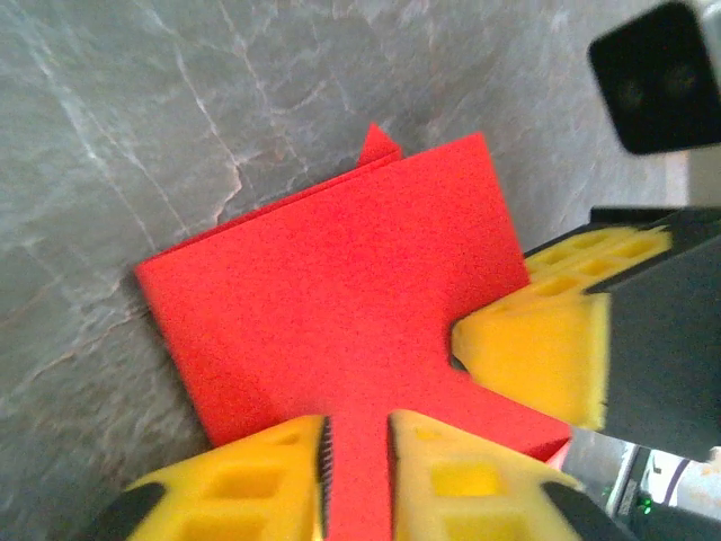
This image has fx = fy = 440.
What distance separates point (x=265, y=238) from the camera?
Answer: 87 millimetres.
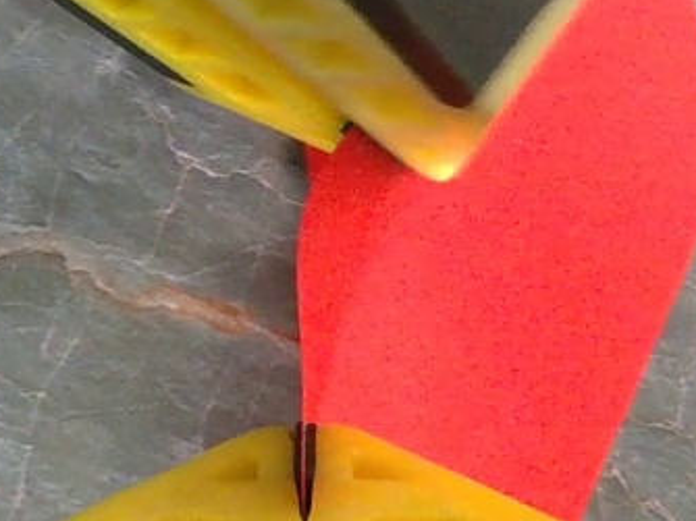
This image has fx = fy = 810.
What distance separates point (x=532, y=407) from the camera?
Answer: 170 millimetres.
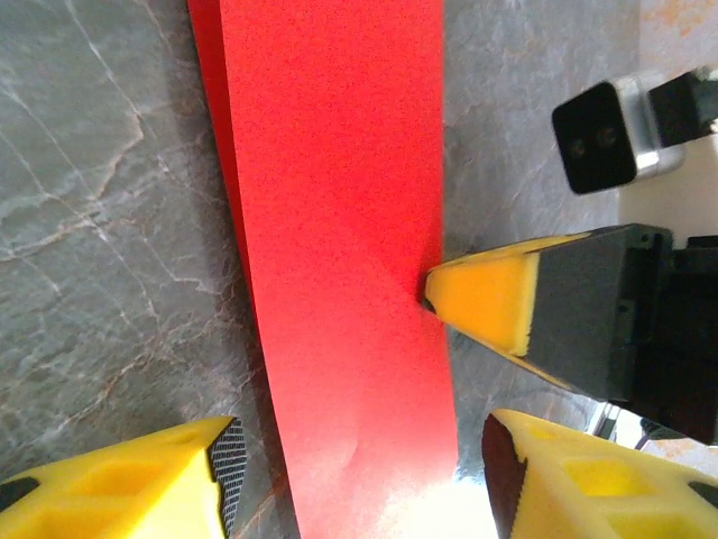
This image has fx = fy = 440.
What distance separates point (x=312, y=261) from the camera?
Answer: 123 millimetres.
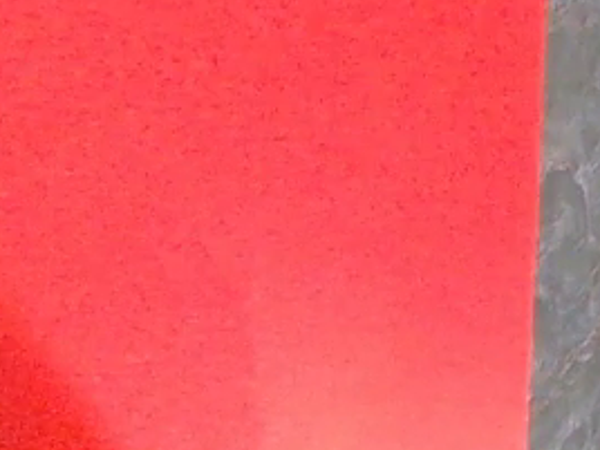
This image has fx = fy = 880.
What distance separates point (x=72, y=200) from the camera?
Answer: 75 millimetres.
